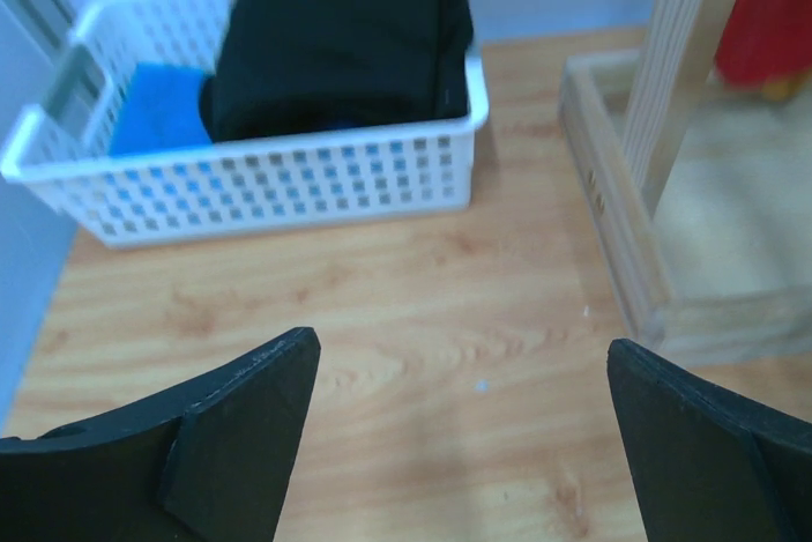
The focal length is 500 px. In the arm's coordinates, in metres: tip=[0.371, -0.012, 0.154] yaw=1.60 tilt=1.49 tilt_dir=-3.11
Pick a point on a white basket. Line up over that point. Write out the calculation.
White basket: pixel (392, 170)
Spot straight below the gripper: (482, 474)
Error right in the image ~ -0.055 m
Error up in the image ~ 0.175 m
Image right, in the arm's axes = (cos(yaw), sin(yaw)) = (cos(1.60), sin(1.60)) = (-0.029, 1.000)
Image up, in the arm's axes = (-sin(yaw), cos(yaw)) = (-1.000, -0.029)
Move = error right * image right + error up * image up = -0.055 * (-0.029, 1.000) + 0.175 * (-1.000, -0.029) = (-0.173, -0.060) m
Target = tip + move = (0.371, -0.012) + (-0.173, -0.060) = (0.198, -0.072) m
Distance to move = sqrt((-0.173)**2 + (-0.060)**2) = 0.183 m
Lined up to begin with (within 0.02 m)? 0.183 >= 0.02, so no
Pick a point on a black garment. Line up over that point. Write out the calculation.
Black garment: pixel (330, 64)
Spot straight below the gripper: (482, 474)
Error right in the image ~ -0.086 m
Error up in the image ~ 0.209 m
Image right, in the arm's axes = (cos(yaw), sin(yaw)) = (cos(1.60), sin(1.60)) = (-0.029, 1.000)
Image up, in the arm's axes = (-sin(yaw), cos(yaw)) = (-1.000, -0.029)
Move = error right * image right + error up * image up = -0.086 * (-0.029, 1.000) + 0.209 * (-1.000, -0.029) = (-0.207, -0.092) m
Target = tip + move = (0.371, -0.012) + (-0.207, -0.092) = (0.164, -0.104) m
Distance to move = sqrt((-0.207)**2 + (-0.092)**2) = 0.227 m
Lined up to begin with (within 0.02 m)? 0.227 >= 0.02, so no
